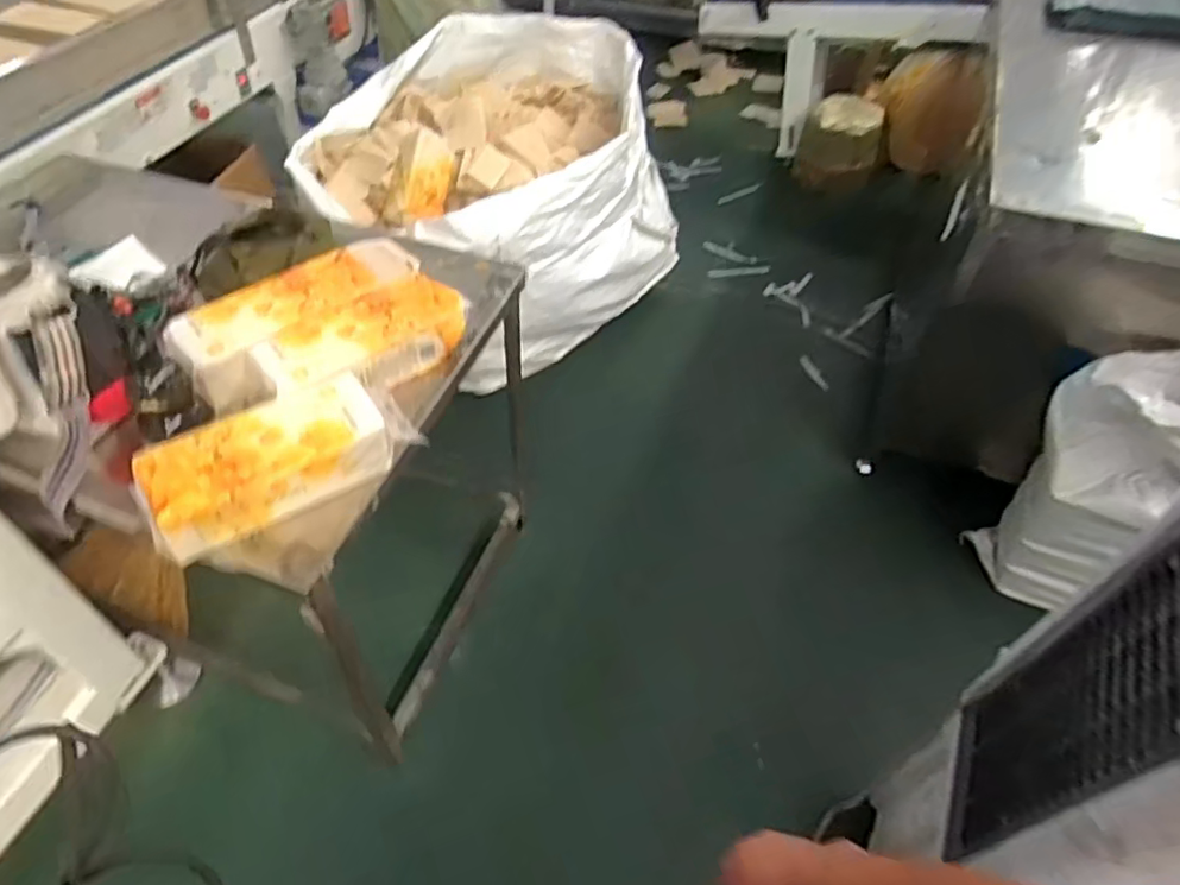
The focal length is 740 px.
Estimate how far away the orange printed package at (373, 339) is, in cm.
115.1
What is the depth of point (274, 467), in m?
0.958
